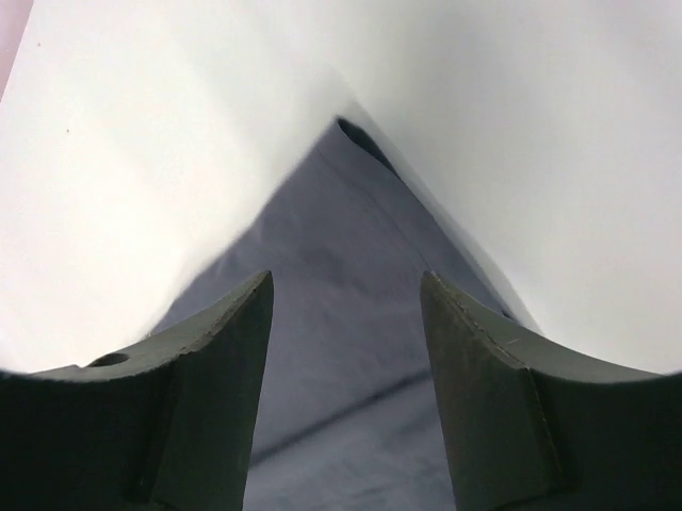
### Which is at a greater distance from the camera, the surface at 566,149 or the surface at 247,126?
The surface at 247,126

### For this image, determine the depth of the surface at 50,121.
About 34.6 cm

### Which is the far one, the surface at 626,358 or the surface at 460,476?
The surface at 626,358

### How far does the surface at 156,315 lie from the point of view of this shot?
About 36.1 cm

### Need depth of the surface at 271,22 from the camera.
About 25.6 cm

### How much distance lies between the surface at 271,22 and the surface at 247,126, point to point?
About 6.6 cm

